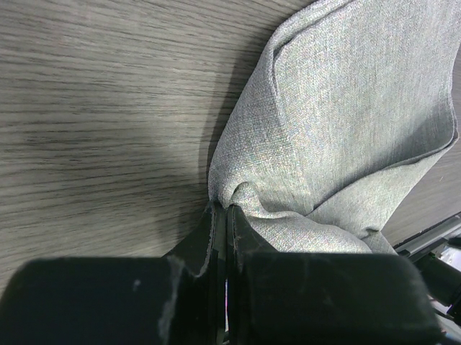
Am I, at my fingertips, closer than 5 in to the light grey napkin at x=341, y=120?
yes

